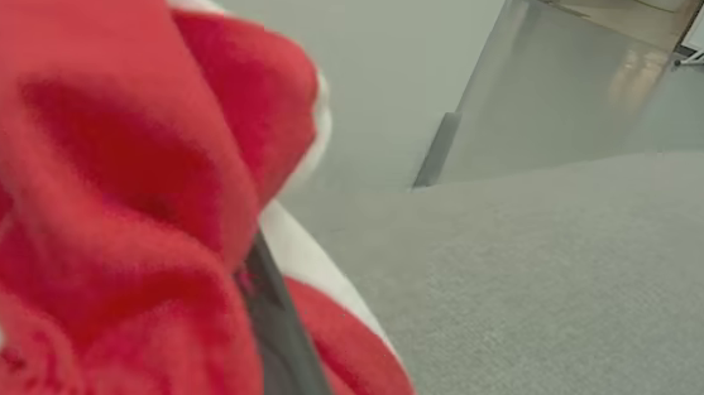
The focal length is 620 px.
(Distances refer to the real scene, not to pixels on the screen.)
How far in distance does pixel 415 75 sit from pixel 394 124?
0.082m

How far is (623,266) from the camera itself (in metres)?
0.468

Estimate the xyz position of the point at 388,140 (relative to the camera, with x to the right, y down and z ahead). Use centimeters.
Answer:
(5.3, -8.8, 100.7)

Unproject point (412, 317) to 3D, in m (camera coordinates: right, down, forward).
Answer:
(0.029, 0.061, 0.341)

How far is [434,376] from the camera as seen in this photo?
0.308 meters

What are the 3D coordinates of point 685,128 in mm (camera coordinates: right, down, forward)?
(1181, -260, 2609)

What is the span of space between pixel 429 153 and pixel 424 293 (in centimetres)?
75.9

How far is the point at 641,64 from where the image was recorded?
3.296 meters

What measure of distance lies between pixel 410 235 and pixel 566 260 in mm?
106

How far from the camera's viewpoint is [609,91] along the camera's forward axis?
9.103 ft

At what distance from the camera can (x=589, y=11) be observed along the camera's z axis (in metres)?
4.040

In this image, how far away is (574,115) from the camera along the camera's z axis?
2.406 meters

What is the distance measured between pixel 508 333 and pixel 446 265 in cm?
5.6

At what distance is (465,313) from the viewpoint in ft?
1.183

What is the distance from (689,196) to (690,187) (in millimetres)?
32

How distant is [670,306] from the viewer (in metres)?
0.442

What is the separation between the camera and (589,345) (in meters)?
0.373
